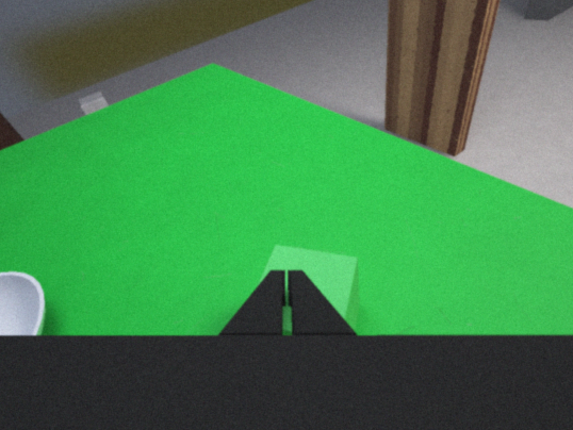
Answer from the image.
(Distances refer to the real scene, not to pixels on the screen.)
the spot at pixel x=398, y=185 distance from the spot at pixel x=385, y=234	63 mm.
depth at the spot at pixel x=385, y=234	254 mm.
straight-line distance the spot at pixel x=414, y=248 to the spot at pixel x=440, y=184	81 mm.
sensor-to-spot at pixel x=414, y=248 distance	239 mm.
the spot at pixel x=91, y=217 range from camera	349 mm.
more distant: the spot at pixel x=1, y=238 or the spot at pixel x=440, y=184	The spot at pixel x=1, y=238.
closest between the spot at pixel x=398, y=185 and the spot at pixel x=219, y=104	The spot at pixel x=398, y=185.
